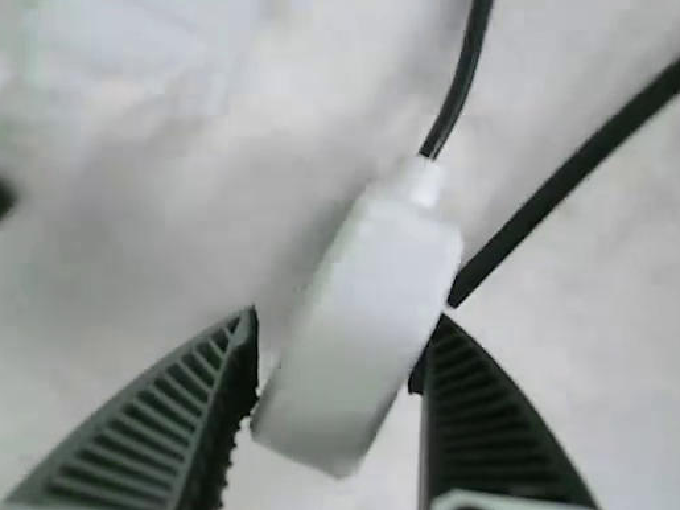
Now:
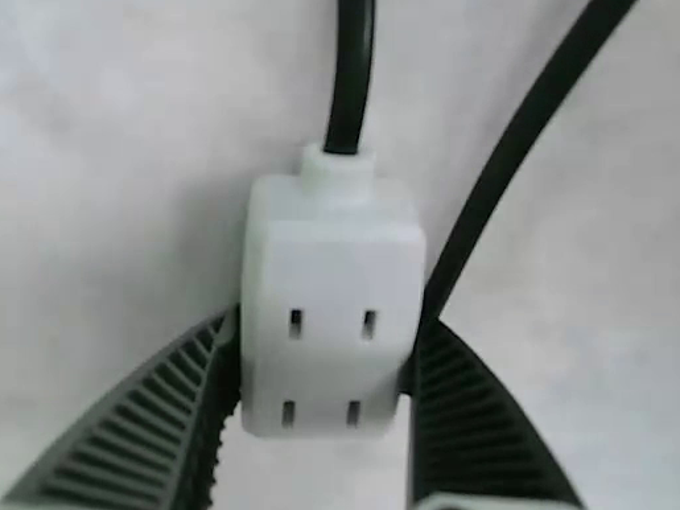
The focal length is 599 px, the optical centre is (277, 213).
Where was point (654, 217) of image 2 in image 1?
out of view
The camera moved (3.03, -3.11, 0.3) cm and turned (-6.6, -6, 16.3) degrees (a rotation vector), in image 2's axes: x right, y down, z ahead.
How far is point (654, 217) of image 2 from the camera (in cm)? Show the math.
Same point in image 1: out of view, so can't triangulate
Depth ≈ 12.0 cm
